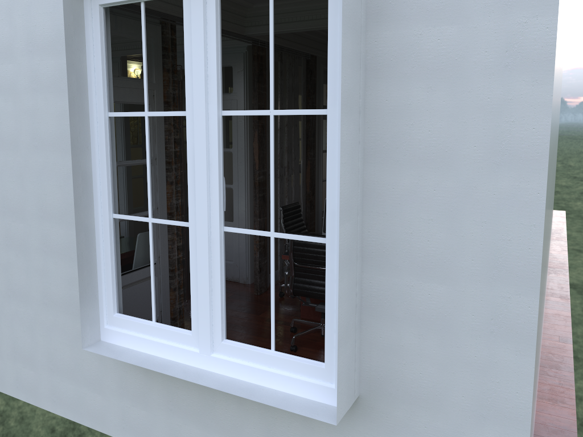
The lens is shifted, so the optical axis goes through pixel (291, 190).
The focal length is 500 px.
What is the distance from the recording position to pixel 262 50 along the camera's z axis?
5.38 metres

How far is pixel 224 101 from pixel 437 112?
4213mm

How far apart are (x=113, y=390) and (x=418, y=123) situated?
7.90 feet

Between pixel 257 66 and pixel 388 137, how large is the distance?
3.50 metres

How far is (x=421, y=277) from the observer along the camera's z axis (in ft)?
6.84

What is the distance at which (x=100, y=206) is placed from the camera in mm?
2749

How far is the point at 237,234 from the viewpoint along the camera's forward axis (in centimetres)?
602

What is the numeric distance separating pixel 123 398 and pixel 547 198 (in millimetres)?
2593

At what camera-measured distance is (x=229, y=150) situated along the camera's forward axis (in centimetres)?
594

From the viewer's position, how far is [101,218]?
9.04 feet

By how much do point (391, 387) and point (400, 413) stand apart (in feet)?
0.40

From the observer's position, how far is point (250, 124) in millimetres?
5827

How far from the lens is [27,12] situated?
9.95 feet

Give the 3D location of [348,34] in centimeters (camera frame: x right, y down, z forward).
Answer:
(21, -59, 190)

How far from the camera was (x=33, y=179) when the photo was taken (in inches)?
125

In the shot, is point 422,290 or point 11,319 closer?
point 422,290

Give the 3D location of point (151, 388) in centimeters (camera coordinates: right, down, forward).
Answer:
(-81, 114, 290)

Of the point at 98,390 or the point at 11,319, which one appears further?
the point at 11,319

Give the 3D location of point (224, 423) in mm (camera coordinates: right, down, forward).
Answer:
(-355, 1239, 2675)

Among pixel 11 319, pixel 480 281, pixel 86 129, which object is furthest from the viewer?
pixel 11 319

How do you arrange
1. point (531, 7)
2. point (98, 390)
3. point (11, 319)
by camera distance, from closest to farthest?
point (531, 7) < point (98, 390) < point (11, 319)

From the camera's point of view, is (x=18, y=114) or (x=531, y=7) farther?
(x=18, y=114)

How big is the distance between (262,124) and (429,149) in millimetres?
3618
